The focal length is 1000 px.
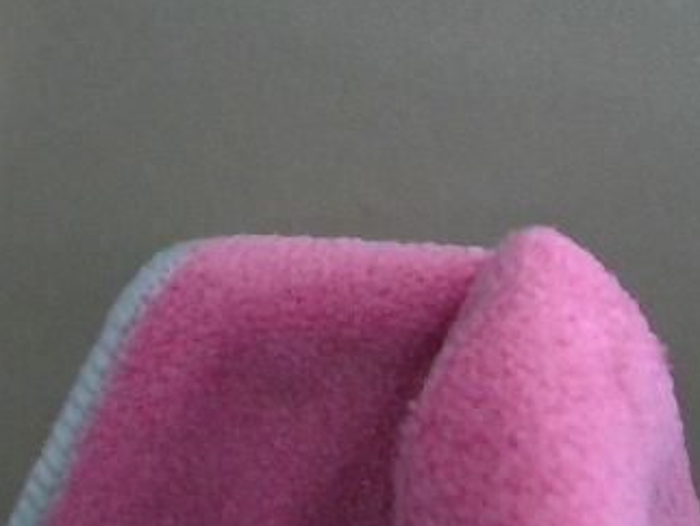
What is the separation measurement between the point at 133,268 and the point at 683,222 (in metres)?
0.11

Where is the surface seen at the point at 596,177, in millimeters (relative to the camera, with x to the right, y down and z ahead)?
(50, -17, 199)

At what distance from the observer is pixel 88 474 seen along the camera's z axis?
201 millimetres

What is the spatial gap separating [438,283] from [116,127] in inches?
2.75

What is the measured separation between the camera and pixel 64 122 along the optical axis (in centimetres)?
20.0

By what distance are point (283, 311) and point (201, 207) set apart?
0.093 feet

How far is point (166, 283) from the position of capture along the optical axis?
19.7 cm

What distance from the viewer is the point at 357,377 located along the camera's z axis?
0.19 metres

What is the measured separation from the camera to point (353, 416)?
0.19 metres

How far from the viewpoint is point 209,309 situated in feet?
0.64

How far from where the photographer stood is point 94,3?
197mm

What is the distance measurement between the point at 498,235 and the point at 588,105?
0.03 meters

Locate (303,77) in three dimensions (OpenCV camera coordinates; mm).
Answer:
(-9, -37, 198)

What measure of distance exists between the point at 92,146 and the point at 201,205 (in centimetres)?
2.4

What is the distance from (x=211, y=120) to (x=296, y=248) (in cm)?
3.0

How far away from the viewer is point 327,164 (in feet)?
0.66

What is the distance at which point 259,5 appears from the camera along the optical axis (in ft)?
0.64

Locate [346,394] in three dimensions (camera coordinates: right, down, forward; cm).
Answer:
(0.0, 2.4, 19.2)
